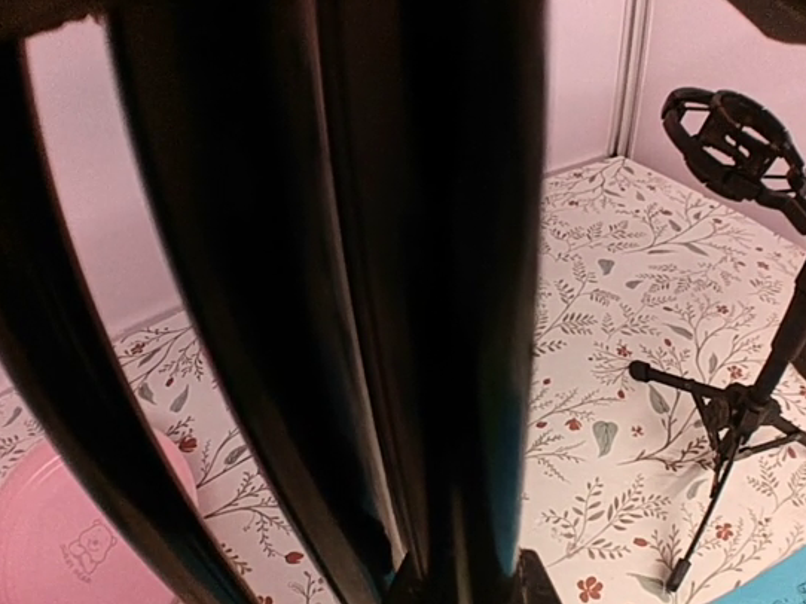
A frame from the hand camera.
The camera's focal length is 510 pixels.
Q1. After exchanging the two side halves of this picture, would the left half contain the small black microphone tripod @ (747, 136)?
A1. yes

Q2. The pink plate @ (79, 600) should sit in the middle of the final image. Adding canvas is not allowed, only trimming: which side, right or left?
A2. right

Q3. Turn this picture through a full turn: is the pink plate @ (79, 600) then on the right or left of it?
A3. left

